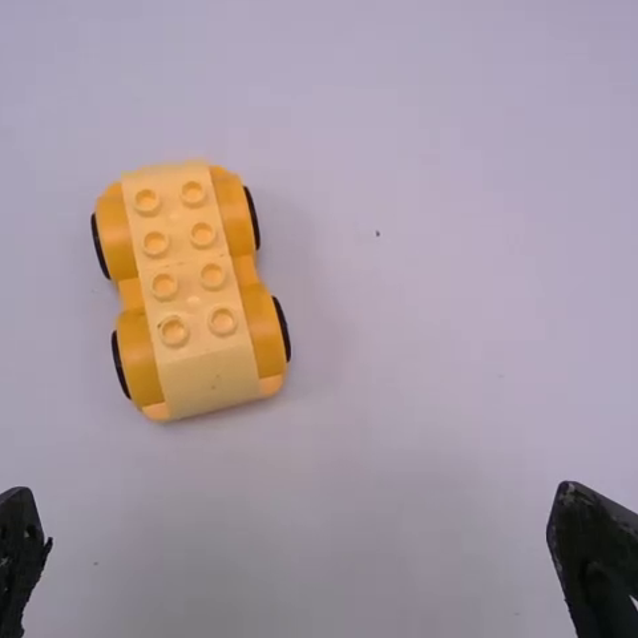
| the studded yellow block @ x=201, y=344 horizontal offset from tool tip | Left 30 mm |
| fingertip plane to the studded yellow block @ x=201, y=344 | 78 mm |
